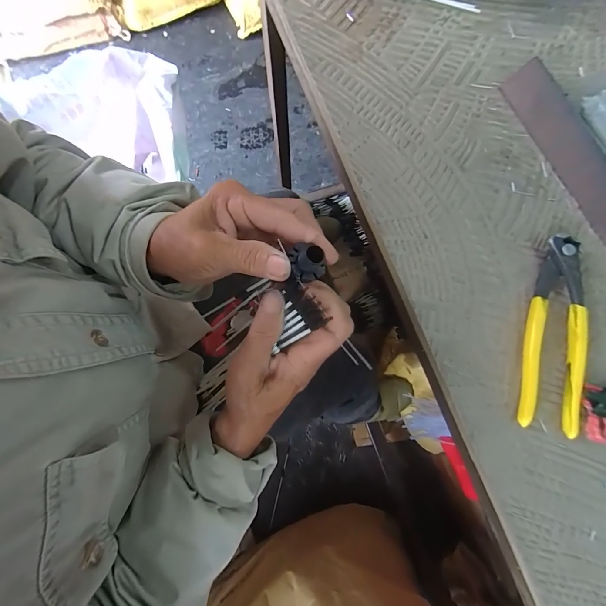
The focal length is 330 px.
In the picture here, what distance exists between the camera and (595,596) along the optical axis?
9.63 inches

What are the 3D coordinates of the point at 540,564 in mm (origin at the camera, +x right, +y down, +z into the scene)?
(177, 196, 248)

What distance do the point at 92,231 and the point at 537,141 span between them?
1.313 feet

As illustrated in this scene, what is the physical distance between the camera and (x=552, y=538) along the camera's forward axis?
251 millimetres

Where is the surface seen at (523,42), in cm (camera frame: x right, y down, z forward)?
(23.2, -27.5, 34.9)

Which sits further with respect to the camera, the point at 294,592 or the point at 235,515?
the point at 294,592

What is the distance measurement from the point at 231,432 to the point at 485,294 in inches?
9.39

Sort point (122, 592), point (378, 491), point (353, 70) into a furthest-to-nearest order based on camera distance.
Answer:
point (378, 491), point (353, 70), point (122, 592)

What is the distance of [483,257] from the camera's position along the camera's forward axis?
296mm

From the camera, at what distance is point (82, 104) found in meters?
0.579

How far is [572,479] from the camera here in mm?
260

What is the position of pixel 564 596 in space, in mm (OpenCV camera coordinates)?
(192, 216, 244)

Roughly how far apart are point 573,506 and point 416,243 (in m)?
0.240

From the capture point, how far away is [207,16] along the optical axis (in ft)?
4.551

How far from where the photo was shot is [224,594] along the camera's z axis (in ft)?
2.612

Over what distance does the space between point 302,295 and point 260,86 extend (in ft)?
4.572

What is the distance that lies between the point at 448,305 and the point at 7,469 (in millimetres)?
296

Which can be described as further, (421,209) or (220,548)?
(421,209)

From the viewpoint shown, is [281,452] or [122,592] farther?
[281,452]

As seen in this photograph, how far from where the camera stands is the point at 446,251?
0.295m

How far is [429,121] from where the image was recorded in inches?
12.71

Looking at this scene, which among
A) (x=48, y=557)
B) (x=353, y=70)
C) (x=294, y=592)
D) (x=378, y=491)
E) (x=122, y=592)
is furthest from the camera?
(x=378, y=491)

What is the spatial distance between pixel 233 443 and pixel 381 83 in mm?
357
